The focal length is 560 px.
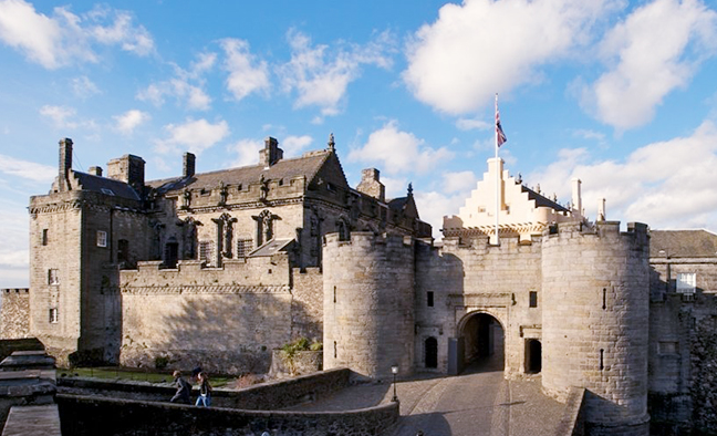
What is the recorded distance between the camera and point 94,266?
33.3 meters

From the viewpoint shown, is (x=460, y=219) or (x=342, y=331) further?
(x=460, y=219)

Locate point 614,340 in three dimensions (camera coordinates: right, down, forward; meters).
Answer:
(8.52, 4.07, 17.97)

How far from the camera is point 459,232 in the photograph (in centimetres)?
3539

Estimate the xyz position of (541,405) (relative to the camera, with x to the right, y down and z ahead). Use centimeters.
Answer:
(605, 620, 1791)

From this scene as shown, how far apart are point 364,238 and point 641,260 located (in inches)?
398

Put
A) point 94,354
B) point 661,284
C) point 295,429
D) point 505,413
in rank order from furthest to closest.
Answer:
point 94,354, point 661,284, point 505,413, point 295,429

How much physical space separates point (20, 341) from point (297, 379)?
2301 centimetres

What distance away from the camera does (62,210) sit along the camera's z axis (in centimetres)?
3360

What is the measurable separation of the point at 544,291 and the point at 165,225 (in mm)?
25331

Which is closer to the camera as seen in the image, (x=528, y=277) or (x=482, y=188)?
(x=528, y=277)

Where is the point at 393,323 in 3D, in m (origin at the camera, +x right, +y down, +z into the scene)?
(1.42, 4.28, 22.34)

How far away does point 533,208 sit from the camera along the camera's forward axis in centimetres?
3221

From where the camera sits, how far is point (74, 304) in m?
32.9

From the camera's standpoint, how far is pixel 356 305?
72.4ft

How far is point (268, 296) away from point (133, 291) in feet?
31.6

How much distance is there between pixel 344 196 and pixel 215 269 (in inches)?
351

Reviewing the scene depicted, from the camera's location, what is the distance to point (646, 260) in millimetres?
18599

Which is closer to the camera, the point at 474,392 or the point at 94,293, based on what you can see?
the point at 474,392

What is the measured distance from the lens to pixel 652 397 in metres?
22.4

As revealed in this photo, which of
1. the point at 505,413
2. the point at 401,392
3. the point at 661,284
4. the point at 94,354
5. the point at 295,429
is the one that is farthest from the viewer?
the point at 94,354

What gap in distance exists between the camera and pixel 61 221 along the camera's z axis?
33.7 meters

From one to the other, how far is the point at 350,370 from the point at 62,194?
21.9 m
